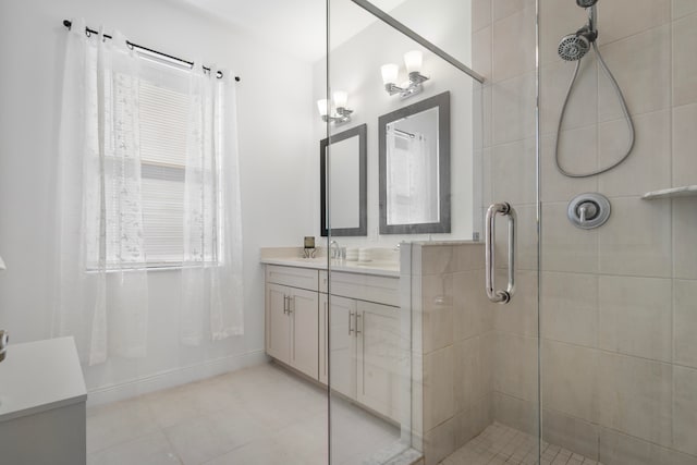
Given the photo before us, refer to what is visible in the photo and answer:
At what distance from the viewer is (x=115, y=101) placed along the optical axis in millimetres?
2135

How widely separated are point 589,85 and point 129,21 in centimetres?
279

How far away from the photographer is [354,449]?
53.2 inches

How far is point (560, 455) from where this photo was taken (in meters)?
1.40

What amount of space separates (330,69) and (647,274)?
153cm

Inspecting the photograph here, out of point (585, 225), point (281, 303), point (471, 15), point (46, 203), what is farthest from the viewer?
point (281, 303)

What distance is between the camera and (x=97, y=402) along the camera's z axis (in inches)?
83.5

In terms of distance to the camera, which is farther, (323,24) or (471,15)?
(323,24)

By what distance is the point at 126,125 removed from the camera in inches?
85.7

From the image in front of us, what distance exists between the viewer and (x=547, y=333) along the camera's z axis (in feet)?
4.88

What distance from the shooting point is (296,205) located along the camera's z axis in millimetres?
3178

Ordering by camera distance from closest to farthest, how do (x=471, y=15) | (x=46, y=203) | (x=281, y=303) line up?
(x=471, y=15), (x=46, y=203), (x=281, y=303)

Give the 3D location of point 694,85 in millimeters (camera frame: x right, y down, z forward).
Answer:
(1241, -528, 1185)

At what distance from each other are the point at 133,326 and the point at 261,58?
2.38 meters

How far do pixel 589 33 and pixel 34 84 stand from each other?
2.94m

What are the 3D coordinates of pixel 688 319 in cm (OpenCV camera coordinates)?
(125, 32, 121)

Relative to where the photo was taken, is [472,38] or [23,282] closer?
[472,38]

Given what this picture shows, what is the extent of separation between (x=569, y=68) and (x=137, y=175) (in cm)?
251

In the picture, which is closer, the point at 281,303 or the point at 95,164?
the point at 95,164

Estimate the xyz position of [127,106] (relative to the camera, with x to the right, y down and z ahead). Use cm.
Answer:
(-145, -83, 218)

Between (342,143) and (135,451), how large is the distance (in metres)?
1.85

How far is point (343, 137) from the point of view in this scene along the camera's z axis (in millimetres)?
1459

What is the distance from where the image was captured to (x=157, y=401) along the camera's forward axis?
220 centimetres
